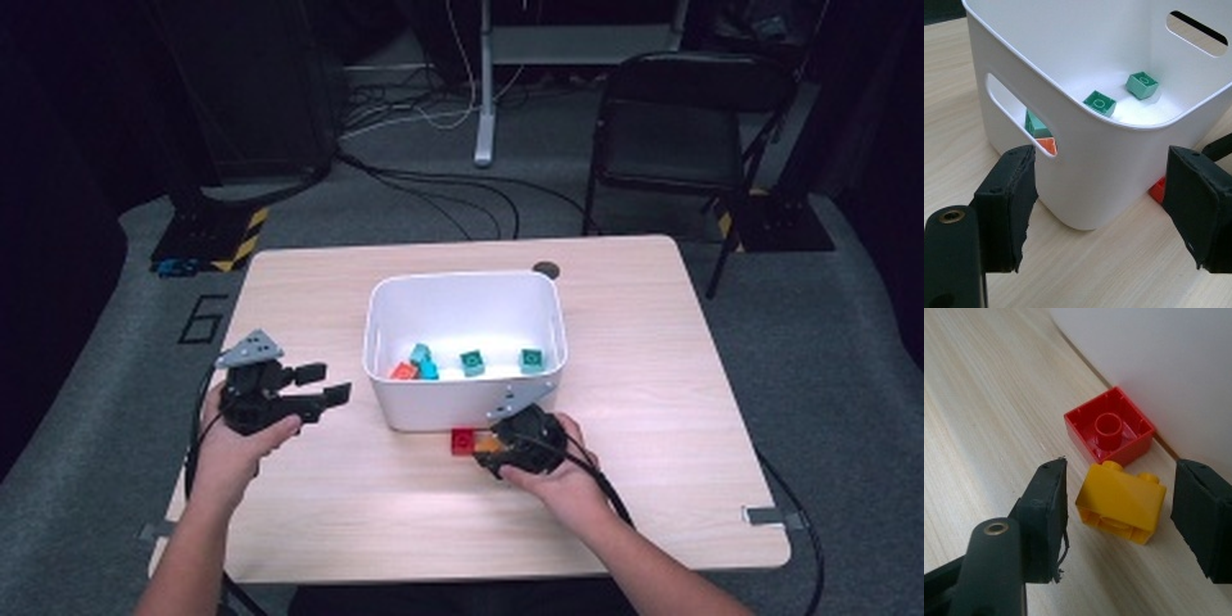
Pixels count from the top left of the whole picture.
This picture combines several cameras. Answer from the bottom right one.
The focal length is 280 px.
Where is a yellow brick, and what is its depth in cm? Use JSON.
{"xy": [1121, 501], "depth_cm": 10.6}
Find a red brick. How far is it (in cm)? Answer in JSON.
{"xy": [1108, 433], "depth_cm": 13.9}
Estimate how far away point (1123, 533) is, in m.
0.126
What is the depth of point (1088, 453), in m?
0.130
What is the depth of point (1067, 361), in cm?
18.0
